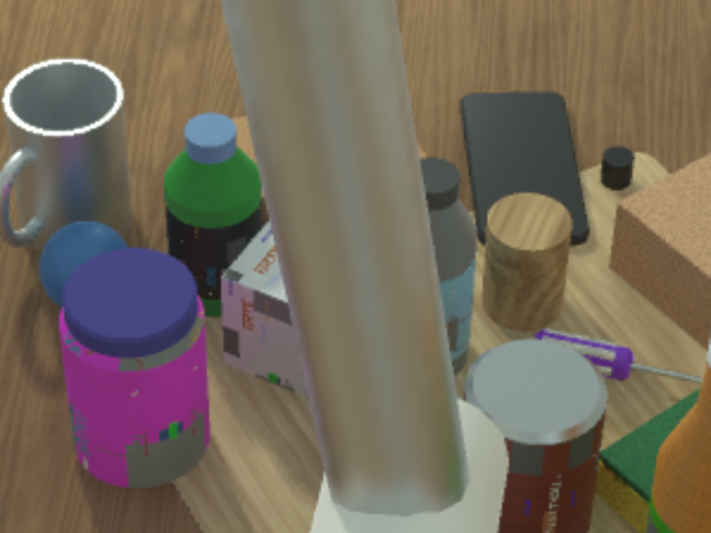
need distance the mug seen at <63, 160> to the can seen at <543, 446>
About 36 centimetres.
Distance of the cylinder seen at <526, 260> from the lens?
About 128 centimetres.
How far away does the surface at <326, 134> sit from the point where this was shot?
About 86 centimetres.
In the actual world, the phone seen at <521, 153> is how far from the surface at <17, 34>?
About 37 centimetres.
